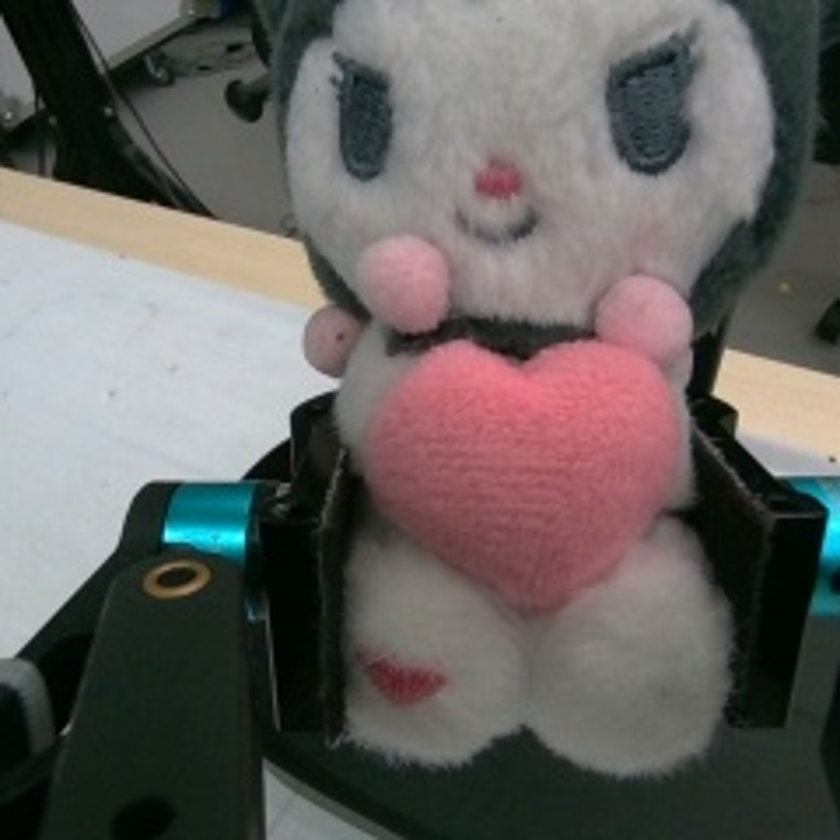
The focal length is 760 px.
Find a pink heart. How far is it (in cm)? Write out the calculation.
Location: (523, 460)
Edges: (420, 366), (638, 530)
Size in the image = √((638 − 420)² + (530 − 366)²) = 273 px
Physical size ≈ 2.7 cm
Distance from the camera = focal length × physical size ÷ size in the image = 760 × 2.7 ÷ 273 = 7.5 cm
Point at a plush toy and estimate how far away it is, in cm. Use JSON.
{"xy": [547, 148], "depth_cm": 7.2}
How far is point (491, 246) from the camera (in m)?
0.076
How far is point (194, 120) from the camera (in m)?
2.052
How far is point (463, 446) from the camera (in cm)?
7.2
